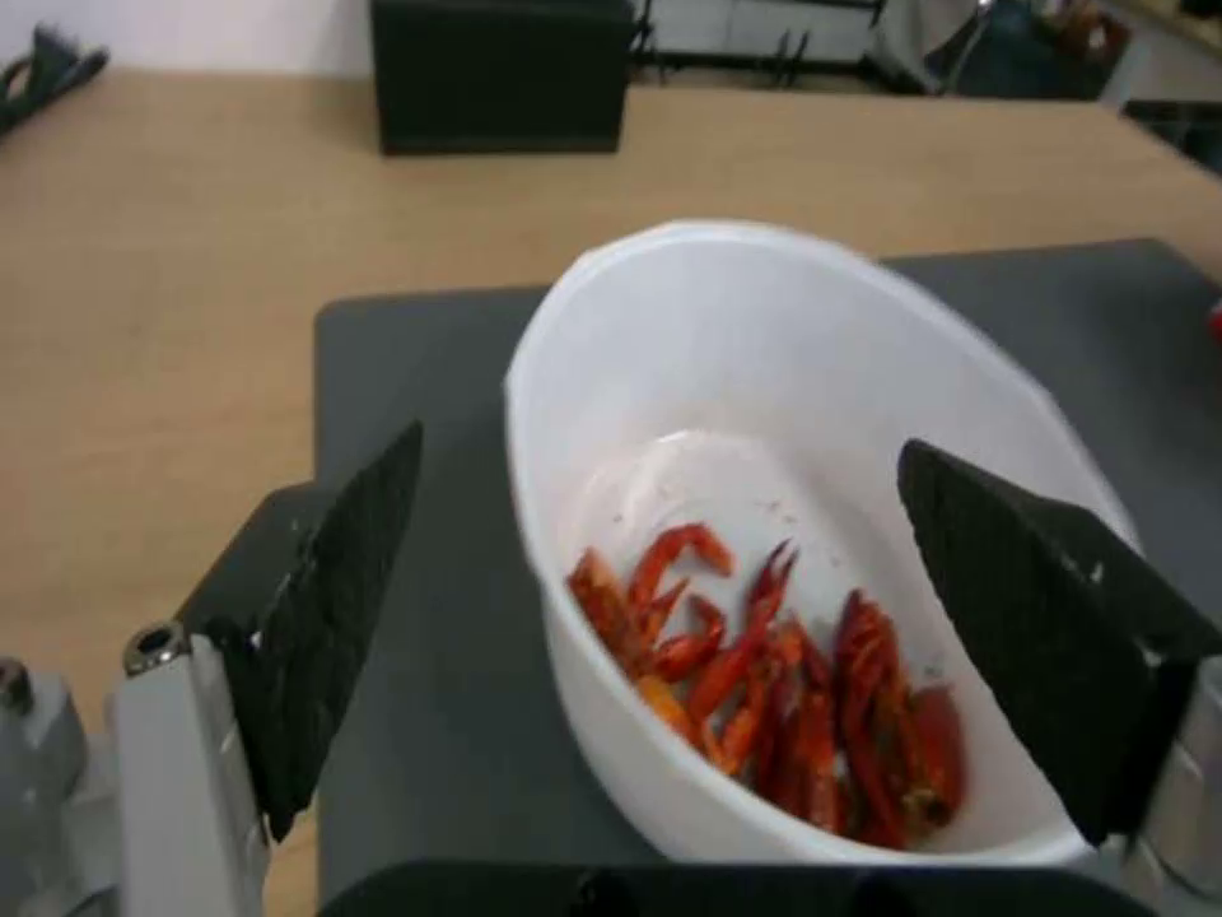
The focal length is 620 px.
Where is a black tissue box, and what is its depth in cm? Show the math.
Position in the image: (472, 74)
Edges: (376, 77), (626, 77)
Span in pixels = 626 − 376 = 250 px
Real span ≈ 20.1 cm
Depth = focal length × real span ÷ span in pixels = 620 × 20.1 ÷ 250 = 49.8 cm
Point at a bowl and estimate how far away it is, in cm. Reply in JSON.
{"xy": [732, 377], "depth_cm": 34.8}
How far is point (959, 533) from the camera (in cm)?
10.7
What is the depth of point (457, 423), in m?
0.35
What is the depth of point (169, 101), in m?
0.50
